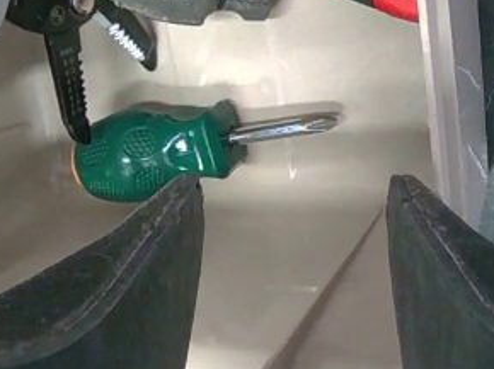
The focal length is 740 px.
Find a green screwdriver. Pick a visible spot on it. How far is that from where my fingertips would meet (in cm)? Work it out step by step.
Where the fingertips would meet: pixel (293, 188), depth ≈ 14.9 cm
Green screwdriver: pixel (159, 141), depth ≈ 25.8 cm
Ahead = object depth - fingertip depth = 25.8 - 14.9 = 10.9 cm
Right of the fingertips ≈ -4.8 cm
Down from the fingertips ≈ -0.2 cm
Distance = sqrt(ahead^2 + right^2 + down^2) = sqrt(10.9^2 + (-4.8)^2 + (-0.2)^2) = 11.9 cm
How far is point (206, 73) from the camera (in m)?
0.27
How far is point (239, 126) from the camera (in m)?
0.27
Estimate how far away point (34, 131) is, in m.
0.29
